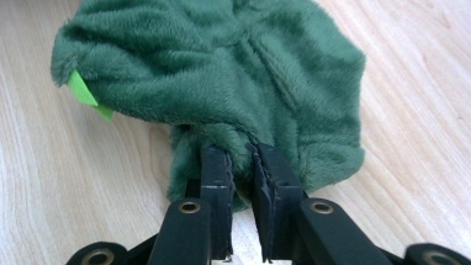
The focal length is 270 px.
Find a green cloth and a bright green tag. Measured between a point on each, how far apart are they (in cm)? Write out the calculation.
Green cloth: at (237, 70), depth ≈ 10.2 cm
Bright green tag: at (75, 83), depth ≈ 9.0 cm
Difference in the image plane ≈ 5.6 cm
Depth difference = 10.2 − 9.0 = 1.2 cm
Distance = √(difference in the image plane² + depth difference²) = √(5.6² + 1.2²) = 5.7 cm
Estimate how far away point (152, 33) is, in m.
0.09
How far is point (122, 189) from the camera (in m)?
0.15
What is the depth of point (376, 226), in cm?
16.4
